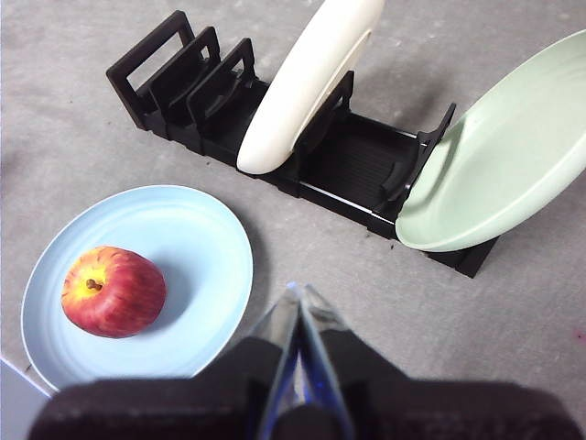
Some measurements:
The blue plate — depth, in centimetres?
40.2
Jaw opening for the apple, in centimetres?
7.5
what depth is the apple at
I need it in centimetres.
30.5
